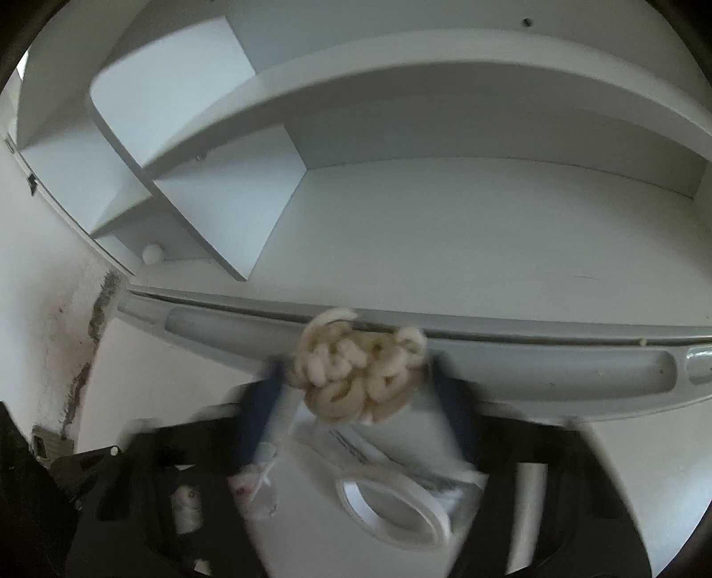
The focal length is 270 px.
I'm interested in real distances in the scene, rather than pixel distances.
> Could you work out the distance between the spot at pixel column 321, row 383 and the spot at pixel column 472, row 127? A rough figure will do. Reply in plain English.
Around 233mm, point to point.
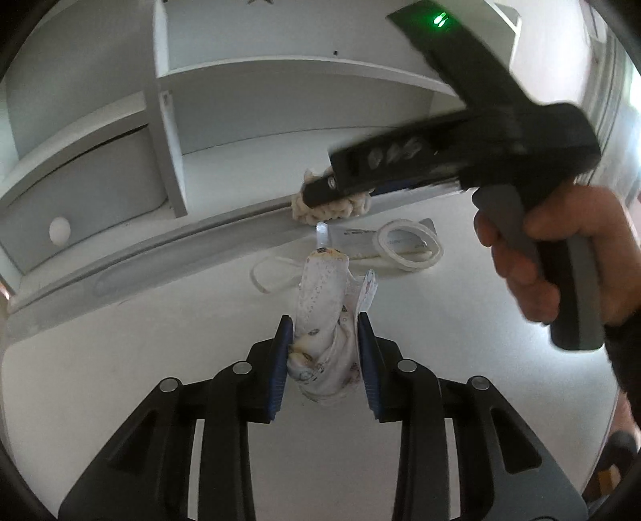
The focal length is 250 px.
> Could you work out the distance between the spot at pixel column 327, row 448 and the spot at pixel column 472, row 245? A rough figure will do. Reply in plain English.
Around 212mm, point to point.
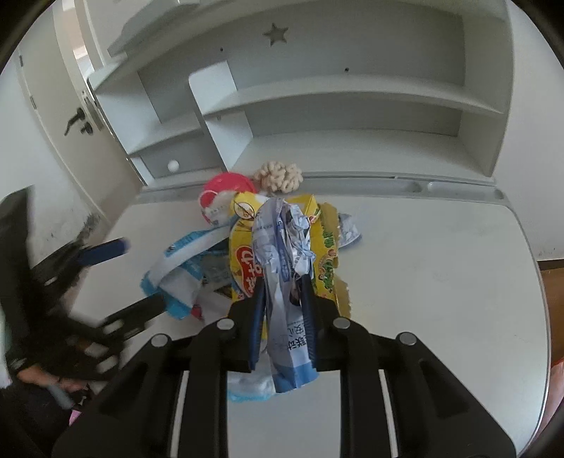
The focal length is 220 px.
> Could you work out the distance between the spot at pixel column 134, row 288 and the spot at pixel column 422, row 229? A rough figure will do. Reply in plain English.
Around 402mm, point to point.
